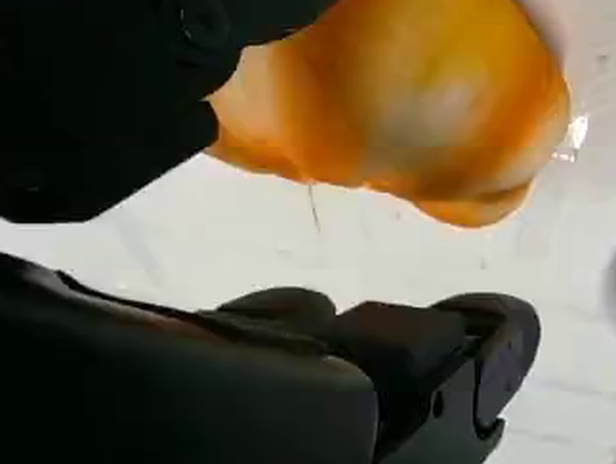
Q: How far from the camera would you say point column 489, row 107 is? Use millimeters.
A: It's about 164 millimeters away.
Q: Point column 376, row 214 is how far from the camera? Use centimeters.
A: Maybe 26.9 centimeters.
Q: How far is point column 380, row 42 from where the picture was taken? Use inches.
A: Roughly 6.1 inches from the viewpoint.
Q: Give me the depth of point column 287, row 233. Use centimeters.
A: It's about 29.8 centimeters away.
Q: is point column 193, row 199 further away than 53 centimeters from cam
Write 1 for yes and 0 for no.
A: 0
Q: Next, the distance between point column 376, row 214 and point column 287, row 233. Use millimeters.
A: About 45 millimeters, straight-line.
